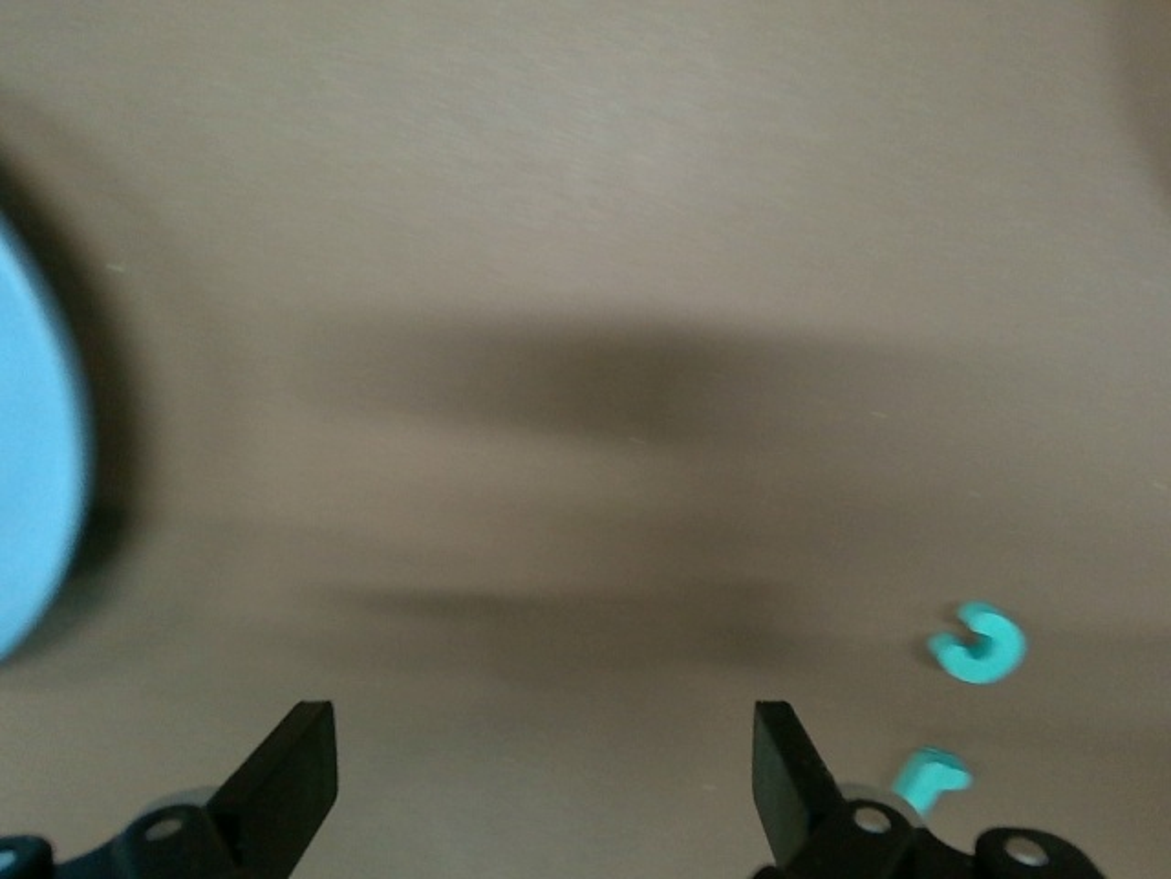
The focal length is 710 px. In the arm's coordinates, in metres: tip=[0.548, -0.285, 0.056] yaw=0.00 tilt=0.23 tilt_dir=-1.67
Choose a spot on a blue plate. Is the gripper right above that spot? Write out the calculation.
Blue plate: pixel (42, 389)
Where the gripper would land: (562, 582)
Error right in the image ≈ -0.144 m
Error up in the image ≈ 0.067 m
Image right, in the arm's axes = (cos(yaw), sin(yaw)) = (cos(0.00), sin(0.00)) = (1.000, 0.000)
Image up, in the arm's axes = (-sin(yaw), cos(yaw)) = (0.000, 1.000)
Move = error right · image right + error up · image up = -0.144 · (1.000, 0.000) + 0.067 · (0.000, 1.000) = (-0.144, 0.067) m
New position = tip + move = (0.548, -0.285) + (-0.144, 0.067) = (0.404, -0.218) m
Length of the move = √((-0.144)² + 0.067²) = 0.159 m
Lined up (within 0.02 m)? 0.159 ≥ 0.02, so no
